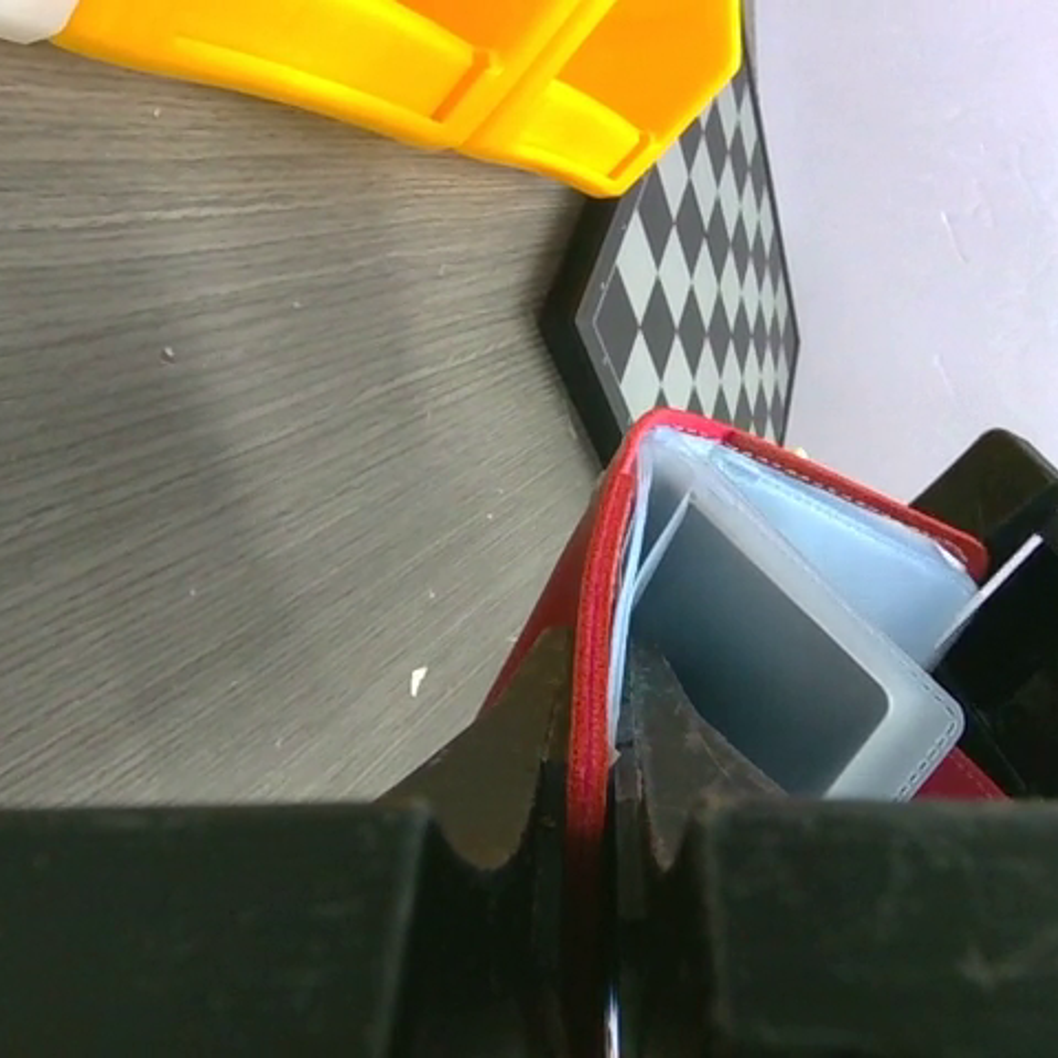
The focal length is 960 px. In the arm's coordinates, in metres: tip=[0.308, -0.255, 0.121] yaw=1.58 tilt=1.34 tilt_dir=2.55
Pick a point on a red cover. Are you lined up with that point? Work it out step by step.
Red cover: at (591, 594)
Going straight down, the gripper lands at: (588, 648)
Error right in the picture ≈ -0.031 m
Error up in the picture ≈ 0.008 m
Picture right, in the arm's axes = (cos(yaw), sin(yaw)) = (cos(1.58), sin(1.58)) = (-0.009, 1.000)
Picture up, in the arm's axes = (-sin(yaw), cos(yaw)) = (-1.000, -0.009)
Move = error right × picture right + error up × picture up = -0.031 × (-0.009, 1.000) + 0.008 × (-1.000, -0.009) = (-0.008, -0.031) m
Target = tip + move = (0.308, -0.255) + (-0.008, -0.031) = (0.300, -0.286) m
Length of the move = √((-0.008)² + (-0.031)²) = 0.032 m
Lined up (within 0.02 m)? 0.032 ≥ 0.02, so no
